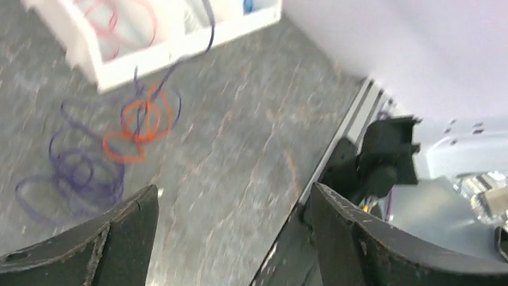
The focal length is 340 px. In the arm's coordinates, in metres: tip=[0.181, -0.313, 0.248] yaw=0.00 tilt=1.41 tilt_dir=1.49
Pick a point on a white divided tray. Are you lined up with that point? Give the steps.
White divided tray: at (122, 4)
Going straight down, the gripper lands at: (125, 276)
Offset right in the picture ≈ -0.065 m
Offset up in the picture ≈ 0.338 m
Picture right, in the arm's axes = (cos(yaw), sin(yaw)) = (cos(0.00), sin(0.00)) = (1.000, 0.000)
Picture up, in the arm's axes = (-sin(yaw), cos(yaw)) = (0.000, 1.000)
Move = offset right × picture right + offset up × picture up = -0.065 × (1.000, 0.000) + 0.338 × (0.000, 1.000) = (-0.065, 0.338) m
Target = tip + move = (0.181, -0.313) + (-0.065, 0.338) = (0.116, 0.025) m
Distance to move = √((-0.065)² + 0.338²) = 0.344 m
Lined up (within 0.02 m)? 0.344 ≥ 0.02, so no
